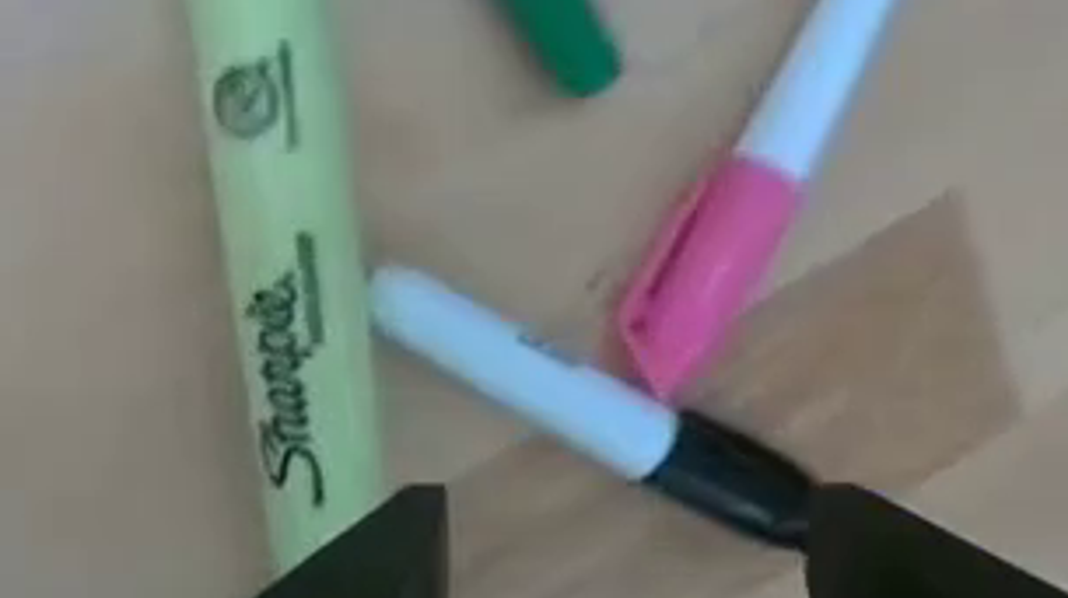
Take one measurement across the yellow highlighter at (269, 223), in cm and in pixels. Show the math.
Physical size ≈ 1.7 cm
Edge pixels: (219, 231), (354, 211)
Size in the image = √((354 − 219)² + (231 − 211)²) = 136 px
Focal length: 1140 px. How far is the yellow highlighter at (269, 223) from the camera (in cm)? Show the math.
Depth = focal length × physical size / size in the image = 1140 × 1.7 / 136 = 14.2 cm
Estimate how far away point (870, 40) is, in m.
0.173
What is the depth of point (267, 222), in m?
0.139
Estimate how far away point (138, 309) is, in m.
0.150
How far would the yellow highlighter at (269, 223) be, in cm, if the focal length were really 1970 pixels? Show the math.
Depth = focal length × physical size / size in the image = 1970 × 1.7 / 136 = 24.6 cm
